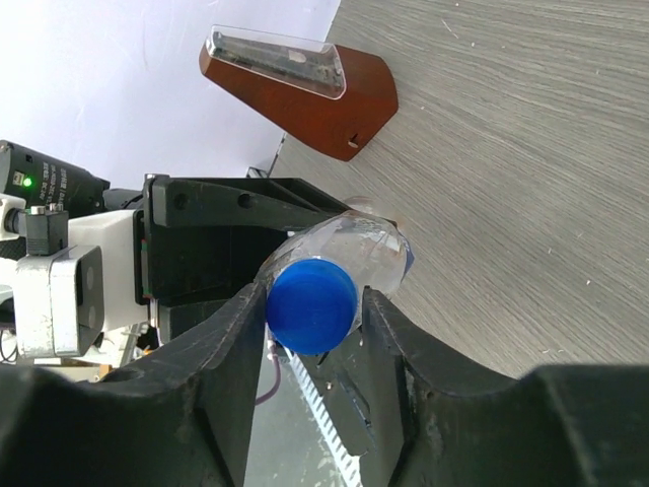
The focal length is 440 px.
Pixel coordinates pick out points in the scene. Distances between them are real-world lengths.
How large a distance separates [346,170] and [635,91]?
31.3 cm

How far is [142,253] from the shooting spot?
21.8 cm

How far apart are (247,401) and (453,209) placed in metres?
0.319

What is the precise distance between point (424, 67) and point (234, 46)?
19.2 cm

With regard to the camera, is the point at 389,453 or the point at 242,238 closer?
the point at 389,453

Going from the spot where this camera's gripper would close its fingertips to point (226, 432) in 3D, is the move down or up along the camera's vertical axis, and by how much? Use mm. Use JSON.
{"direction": "down", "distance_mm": 21}

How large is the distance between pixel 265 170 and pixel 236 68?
0.377m

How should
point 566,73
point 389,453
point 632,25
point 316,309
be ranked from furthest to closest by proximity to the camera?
point 566,73 > point 632,25 > point 316,309 > point 389,453

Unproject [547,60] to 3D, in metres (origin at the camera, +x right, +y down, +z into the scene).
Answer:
(0.171, -0.141, 0.336)

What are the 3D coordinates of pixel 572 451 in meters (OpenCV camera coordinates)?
(0.017, 0.015, 0.030)

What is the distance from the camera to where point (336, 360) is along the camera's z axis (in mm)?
497

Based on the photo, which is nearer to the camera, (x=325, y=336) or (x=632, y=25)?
(x=325, y=336)

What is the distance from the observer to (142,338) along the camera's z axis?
4.474ft

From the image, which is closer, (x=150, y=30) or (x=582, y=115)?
(x=582, y=115)

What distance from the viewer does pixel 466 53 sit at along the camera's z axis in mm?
405

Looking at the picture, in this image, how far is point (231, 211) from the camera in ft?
0.716

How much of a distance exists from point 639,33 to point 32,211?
362mm

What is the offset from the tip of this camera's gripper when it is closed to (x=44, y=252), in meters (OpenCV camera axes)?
(-0.108, -0.014, 0.023)

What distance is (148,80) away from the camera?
642 mm

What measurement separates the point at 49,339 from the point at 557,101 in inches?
13.81

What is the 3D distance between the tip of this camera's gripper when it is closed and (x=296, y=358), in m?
0.439

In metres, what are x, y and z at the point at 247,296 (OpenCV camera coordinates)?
(-0.022, 0.016, 0.127)

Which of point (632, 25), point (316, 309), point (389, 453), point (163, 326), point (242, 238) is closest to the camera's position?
point (389, 453)

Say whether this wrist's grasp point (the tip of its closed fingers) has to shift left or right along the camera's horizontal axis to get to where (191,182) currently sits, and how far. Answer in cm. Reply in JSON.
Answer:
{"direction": "left", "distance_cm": 5.9}

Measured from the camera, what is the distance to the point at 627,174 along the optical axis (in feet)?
0.913

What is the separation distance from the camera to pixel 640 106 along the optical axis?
0.911ft

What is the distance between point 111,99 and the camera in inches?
25.15
